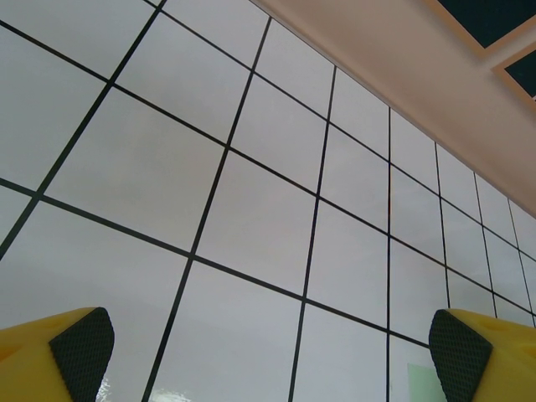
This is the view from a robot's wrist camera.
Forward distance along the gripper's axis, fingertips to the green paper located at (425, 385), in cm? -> 13.1
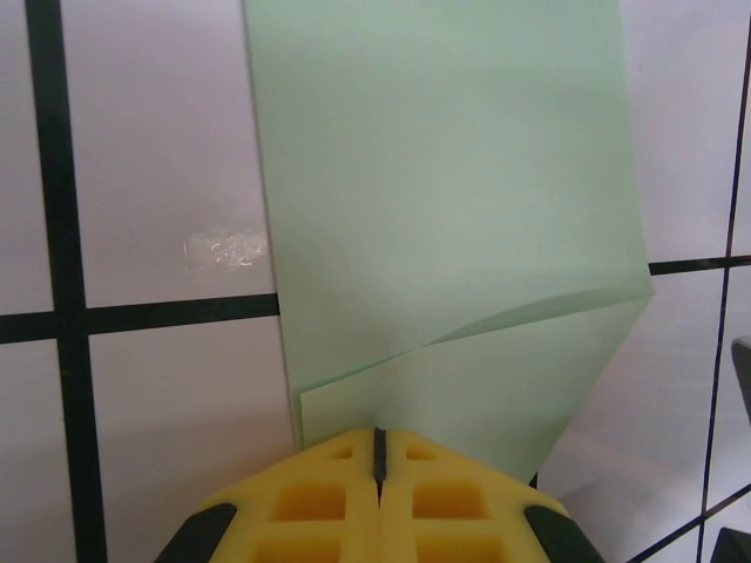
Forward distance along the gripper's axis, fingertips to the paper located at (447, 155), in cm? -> 3.1
